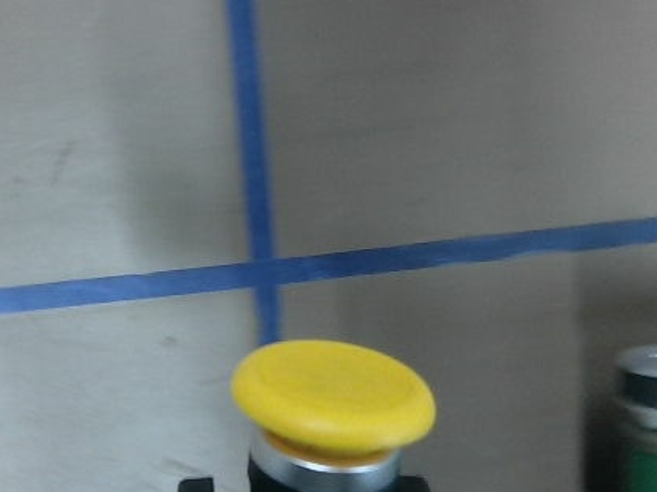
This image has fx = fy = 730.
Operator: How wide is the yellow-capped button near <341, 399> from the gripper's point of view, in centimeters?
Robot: Roughly 4.0 centimeters
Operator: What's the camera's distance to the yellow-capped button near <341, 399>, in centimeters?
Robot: Roughly 14.1 centimeters
